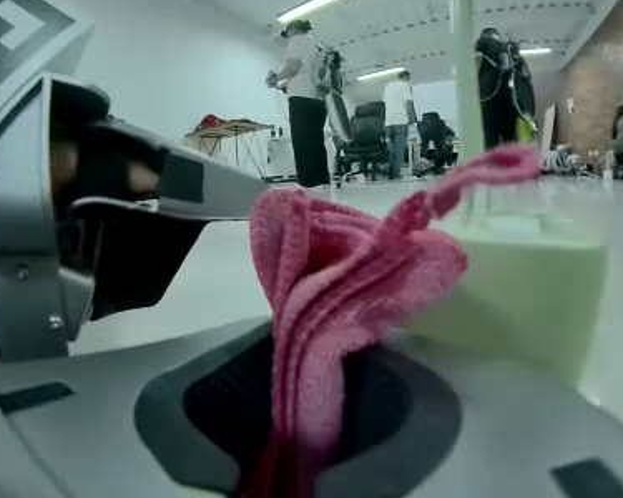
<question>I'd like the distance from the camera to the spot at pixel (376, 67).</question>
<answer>Somewhere near 513 cm.</answer>
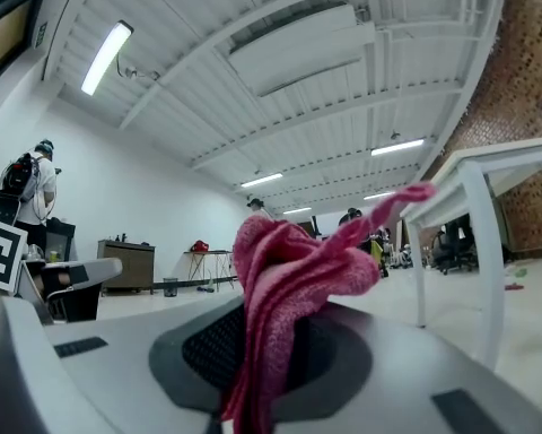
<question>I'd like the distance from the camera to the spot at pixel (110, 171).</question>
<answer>Somewhere near 213 cm.</answer>
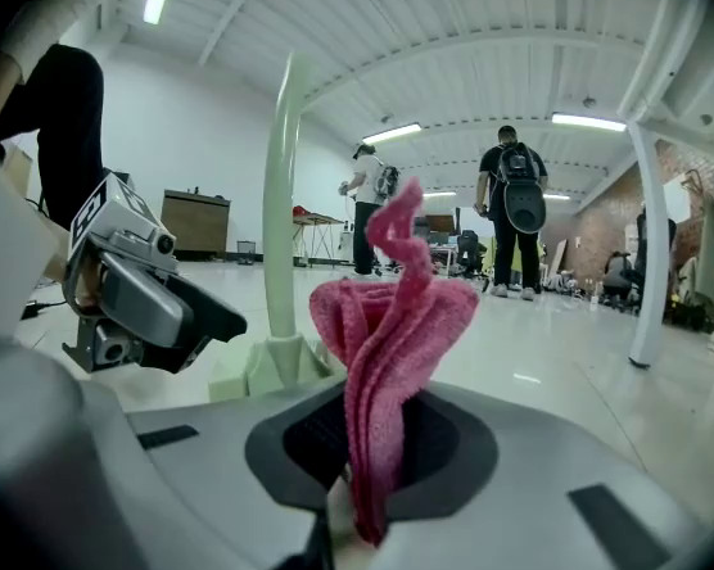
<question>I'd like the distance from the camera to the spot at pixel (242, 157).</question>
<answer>Somewhere near 238 cm.</answer>
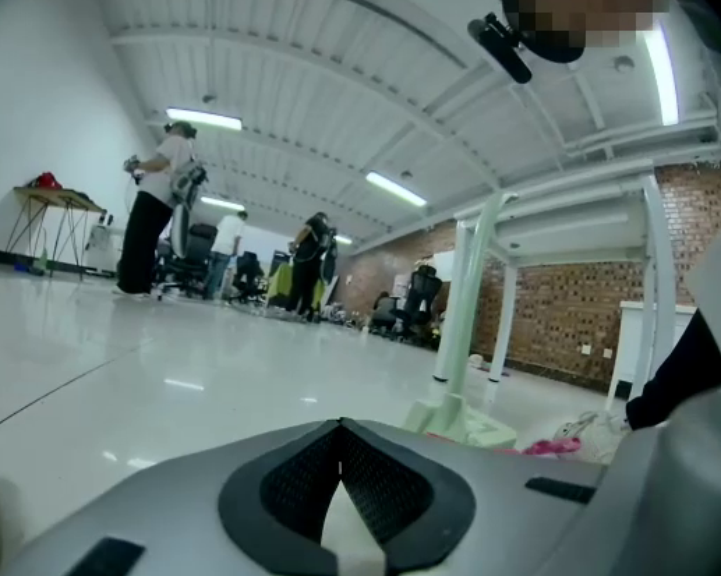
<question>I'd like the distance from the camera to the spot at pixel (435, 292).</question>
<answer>Somewhere near 296 cm.</answer>
